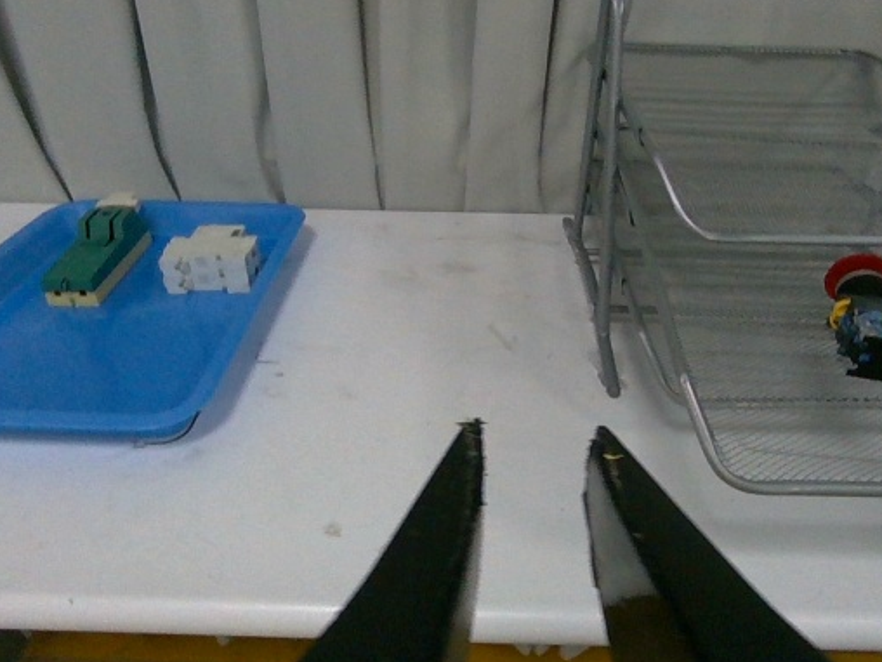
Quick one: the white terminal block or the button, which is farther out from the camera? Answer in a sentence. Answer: Between the white terminal block and the button, the one that lies farther from the camera is the white terminal block.
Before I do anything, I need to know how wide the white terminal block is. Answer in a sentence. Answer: Side to side, the width of the white terminal block is about 82 mm.
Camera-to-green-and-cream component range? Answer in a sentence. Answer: From where the picture was taken, the green-and-cream component is about 617 mm away.
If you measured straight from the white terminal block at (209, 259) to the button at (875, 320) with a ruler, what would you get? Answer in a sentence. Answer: The distance of the white terminal block from the button is about 493 mm.
